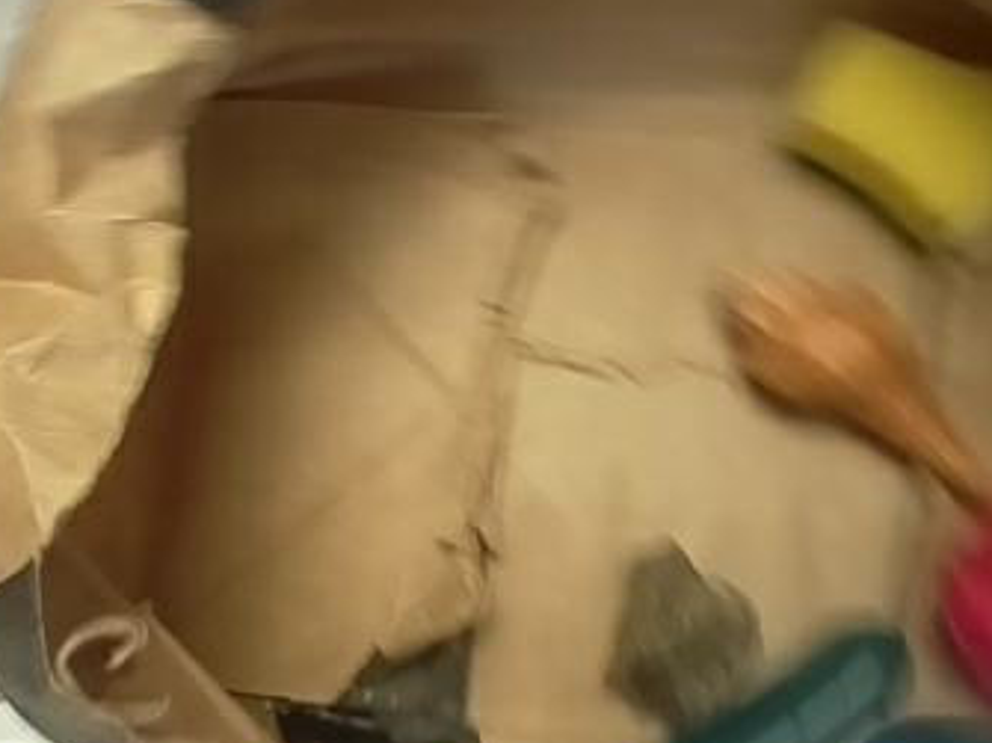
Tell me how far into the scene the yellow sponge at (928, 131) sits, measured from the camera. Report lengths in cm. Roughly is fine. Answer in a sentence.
The yellow sponge at (928, 131) appears at a camera distance of 22 centimetres.
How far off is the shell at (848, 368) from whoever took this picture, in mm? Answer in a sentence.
The z-distance from the camera to the shell at (848, 368) is 219 millimetres.
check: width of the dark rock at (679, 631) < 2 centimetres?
no
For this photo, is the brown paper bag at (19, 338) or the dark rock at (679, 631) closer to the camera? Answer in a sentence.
Of the brown paper bag at (19, 338) and the dark rock at (679, 631), the one in front from the camera's view is the brown paper bag.
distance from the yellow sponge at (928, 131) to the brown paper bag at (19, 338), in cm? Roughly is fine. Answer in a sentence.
The yellow sponge at (928, 131) and the brown paper bag at (19, 338) sit about 20 centimetres from each other.
